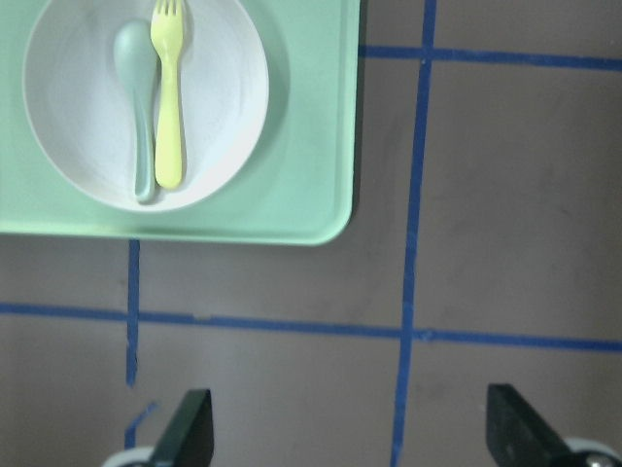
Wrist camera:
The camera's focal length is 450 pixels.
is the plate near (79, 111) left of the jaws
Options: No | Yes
Yes
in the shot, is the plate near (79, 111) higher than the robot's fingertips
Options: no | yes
yes
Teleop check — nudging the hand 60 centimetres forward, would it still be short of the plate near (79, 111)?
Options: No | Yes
No
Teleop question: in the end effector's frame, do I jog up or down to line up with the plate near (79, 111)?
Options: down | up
up
